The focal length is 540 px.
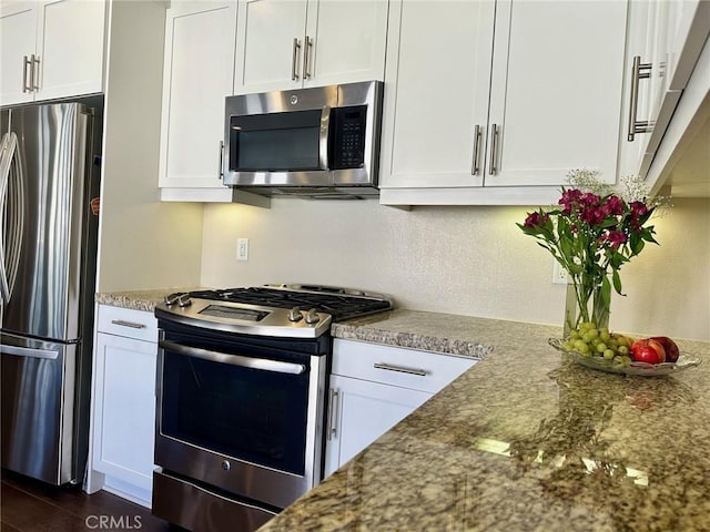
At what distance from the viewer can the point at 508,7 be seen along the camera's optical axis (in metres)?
1.88

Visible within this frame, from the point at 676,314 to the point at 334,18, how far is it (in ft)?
5.73

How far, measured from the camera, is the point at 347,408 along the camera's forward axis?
6.08ft

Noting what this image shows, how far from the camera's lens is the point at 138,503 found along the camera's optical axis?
2.37m

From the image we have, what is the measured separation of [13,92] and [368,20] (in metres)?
1.85

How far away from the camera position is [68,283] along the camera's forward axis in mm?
2367

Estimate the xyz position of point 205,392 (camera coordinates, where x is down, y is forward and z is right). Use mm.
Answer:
(480, 2021, -563)

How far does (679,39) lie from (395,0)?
1.64 meters

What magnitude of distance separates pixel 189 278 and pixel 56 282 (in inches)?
26.4

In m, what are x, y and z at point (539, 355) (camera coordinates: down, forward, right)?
(0.25, 1.48, 0.51)

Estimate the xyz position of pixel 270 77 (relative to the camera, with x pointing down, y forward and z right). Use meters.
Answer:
(-0.83, 2.34, -0.37)

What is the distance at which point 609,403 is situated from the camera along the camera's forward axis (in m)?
1.02

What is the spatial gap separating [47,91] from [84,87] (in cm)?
31

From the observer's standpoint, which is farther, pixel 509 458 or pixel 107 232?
pixel 107 232

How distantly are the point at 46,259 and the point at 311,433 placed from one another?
58.8 inches

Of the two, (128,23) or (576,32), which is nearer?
(576,32)

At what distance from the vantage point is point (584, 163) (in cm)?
177

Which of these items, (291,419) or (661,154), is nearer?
(661,154)

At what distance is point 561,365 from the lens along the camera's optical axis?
4.44ft

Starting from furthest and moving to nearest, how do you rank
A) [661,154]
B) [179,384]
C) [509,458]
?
[179,384]
[661,154]
[509,458]

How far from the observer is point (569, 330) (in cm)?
151

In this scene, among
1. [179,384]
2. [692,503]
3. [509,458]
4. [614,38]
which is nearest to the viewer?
[692,503]

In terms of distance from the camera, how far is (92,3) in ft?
7.85
